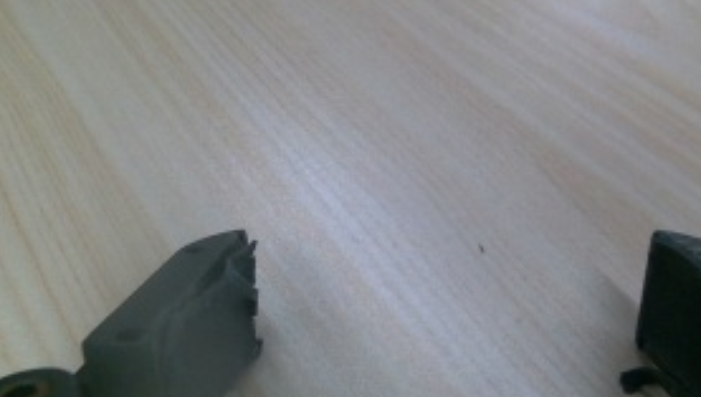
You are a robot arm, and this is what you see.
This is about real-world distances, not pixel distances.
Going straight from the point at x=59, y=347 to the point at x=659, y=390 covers 11.2 centimeters.
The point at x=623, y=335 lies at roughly 9.9 centimeters from the camera.
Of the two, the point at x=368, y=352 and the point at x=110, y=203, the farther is the point at x=110, y=203.
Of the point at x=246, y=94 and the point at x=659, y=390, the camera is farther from the point at x=246, y=94.
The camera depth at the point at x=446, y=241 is 11.3 centimeters.
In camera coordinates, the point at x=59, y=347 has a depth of 10.7 centimeters.
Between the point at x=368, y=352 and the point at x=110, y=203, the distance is 6.6 centimeters.
